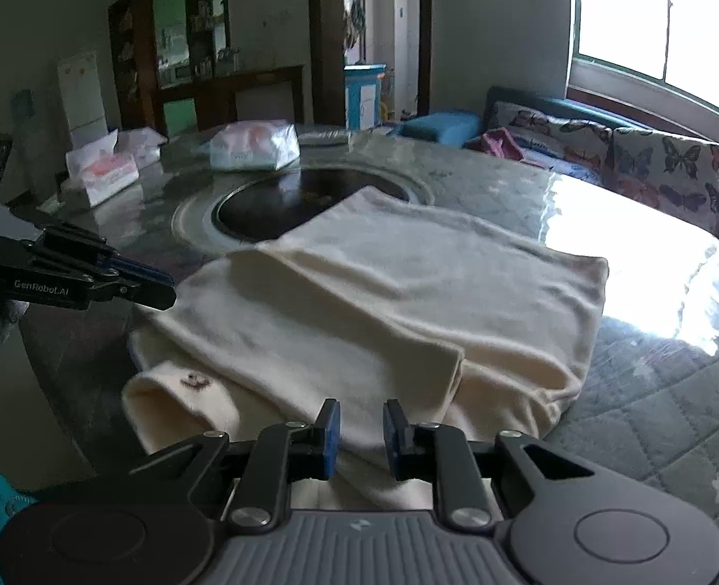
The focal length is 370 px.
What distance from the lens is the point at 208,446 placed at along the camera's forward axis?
8.3 cm

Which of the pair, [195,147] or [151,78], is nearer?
[195,147]

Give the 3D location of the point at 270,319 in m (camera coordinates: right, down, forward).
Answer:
(-0.059, 0.017, 0.240)

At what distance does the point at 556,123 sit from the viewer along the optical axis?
4.884 ft

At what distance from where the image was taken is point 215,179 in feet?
1.738

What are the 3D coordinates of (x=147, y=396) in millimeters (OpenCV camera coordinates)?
(-109, 51, 163)

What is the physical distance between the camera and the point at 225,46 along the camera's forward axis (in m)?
2.439

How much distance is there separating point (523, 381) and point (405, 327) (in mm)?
80

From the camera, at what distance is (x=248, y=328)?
232mm

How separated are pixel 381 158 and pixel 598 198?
357mm

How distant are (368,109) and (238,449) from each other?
3712 millimetres

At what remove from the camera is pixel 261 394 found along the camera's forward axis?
7.41 inches

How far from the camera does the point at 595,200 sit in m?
0.479

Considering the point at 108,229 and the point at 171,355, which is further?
the point at 108,229

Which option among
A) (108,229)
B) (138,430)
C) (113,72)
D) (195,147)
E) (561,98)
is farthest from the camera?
(113,72)

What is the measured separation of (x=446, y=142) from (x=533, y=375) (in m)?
1.355

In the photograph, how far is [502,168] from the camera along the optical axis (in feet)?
1.839
